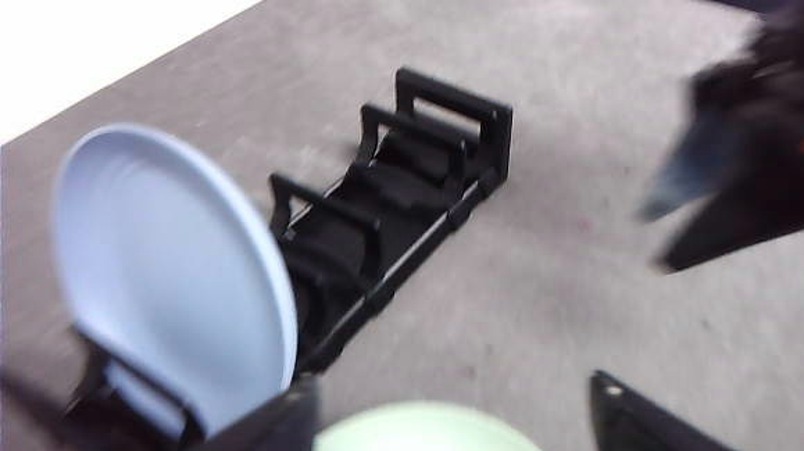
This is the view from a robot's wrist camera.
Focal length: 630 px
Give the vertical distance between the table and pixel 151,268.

It's 0.086 metres up.

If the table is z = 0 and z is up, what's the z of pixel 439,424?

It's 0.019 metres up.

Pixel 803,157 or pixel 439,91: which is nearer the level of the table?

Pixel 439,91 is lower.

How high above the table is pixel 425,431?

It's 0.016 metres up.

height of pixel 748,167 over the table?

It's 0.202 metres up.

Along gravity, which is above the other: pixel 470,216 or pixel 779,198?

Pixel 779,198 is higher.

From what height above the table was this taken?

It's 0.386 metres up.

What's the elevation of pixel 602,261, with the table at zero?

Its height is 0.000 metres.

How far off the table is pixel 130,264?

It's 0.082 metres up.

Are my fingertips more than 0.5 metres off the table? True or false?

False

